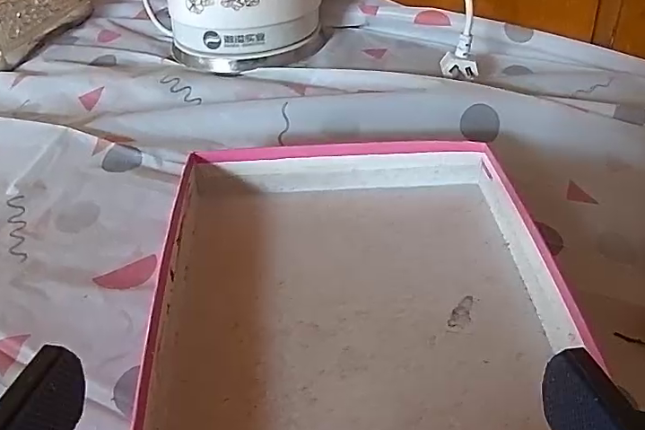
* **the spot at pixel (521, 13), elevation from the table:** 3.4 cm
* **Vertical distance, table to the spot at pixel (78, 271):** 0.0 cm
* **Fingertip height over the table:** 10.4 cm
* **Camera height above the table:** 21.1 cm
